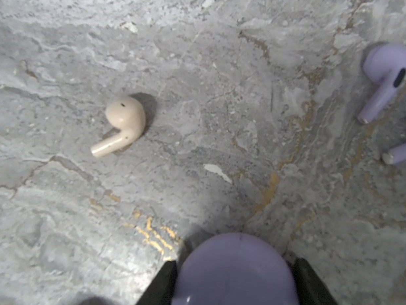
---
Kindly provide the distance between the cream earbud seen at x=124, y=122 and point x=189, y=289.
Around 6.8 centimeters.
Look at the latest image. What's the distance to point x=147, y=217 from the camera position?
11.0 centimeters from the camera.
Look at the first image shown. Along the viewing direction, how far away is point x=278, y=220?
Its depth is about 9.7 centimeters.
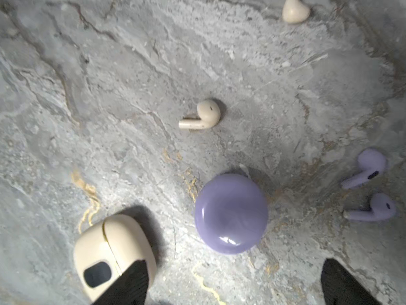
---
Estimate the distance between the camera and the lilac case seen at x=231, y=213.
About 14.6 centimeters from the camera.
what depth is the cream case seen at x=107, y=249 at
I'd estimate 15.1 centimeters.
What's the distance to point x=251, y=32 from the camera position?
I'd estimate 15.7 centimeters.
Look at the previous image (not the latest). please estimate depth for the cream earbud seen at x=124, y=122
Maybe 10.3 centimeters.
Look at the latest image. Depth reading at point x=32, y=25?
Depth: 18.3 centimeters.
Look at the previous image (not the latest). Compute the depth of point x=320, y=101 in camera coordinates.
That's 9.7 centimeters.
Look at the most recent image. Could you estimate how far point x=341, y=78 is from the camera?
Roughly 14.7 centimeters.
